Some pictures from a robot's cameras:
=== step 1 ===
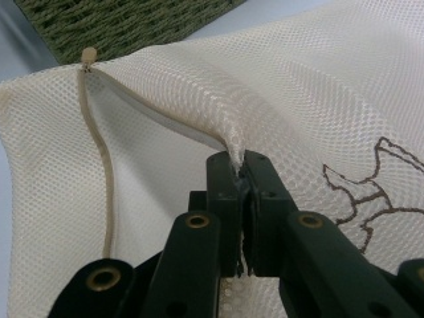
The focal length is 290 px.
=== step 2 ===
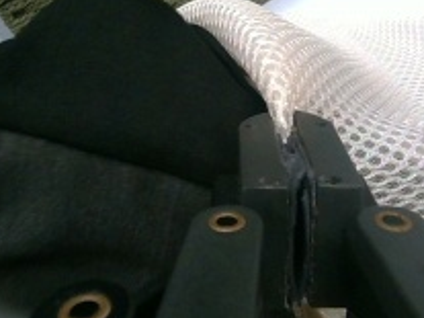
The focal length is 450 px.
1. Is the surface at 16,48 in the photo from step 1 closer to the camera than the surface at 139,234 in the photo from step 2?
Nope
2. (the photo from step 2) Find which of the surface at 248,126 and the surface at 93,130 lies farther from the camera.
surface at 93,130
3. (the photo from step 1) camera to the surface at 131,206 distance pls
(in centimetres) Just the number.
21.8
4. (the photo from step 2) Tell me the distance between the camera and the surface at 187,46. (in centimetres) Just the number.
14.1
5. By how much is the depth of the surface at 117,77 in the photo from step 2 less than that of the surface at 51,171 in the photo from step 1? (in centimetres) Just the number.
9.4
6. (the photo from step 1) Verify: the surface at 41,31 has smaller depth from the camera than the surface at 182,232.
Nope
